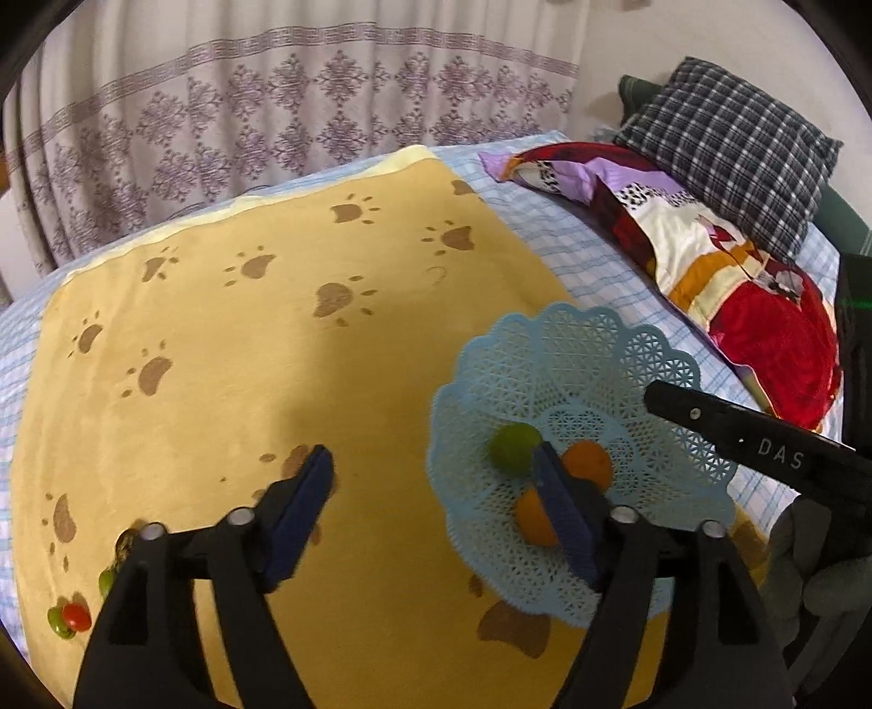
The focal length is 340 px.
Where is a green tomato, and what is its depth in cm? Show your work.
Pixel: (512, 446)
Edges: (504, 473), (521, 422)
Span in the image = sqrt((521 - 504)^2 + (473 - 422)^2) = 54 px
Physical span ≈ 3.4 cm
Depth = focal length * physical span / span in the image = 340 * 3.4 / 54 = 21.4 cm
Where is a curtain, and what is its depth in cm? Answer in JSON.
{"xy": [272, 126], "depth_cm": 54.7}
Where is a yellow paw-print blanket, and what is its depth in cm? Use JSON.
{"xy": [245, 355], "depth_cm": 25.4}
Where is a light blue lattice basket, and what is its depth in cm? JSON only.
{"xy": [589, 355], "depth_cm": 24.4}
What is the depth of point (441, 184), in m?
0.422
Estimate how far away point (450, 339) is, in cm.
27.5
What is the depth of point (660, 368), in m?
0.219
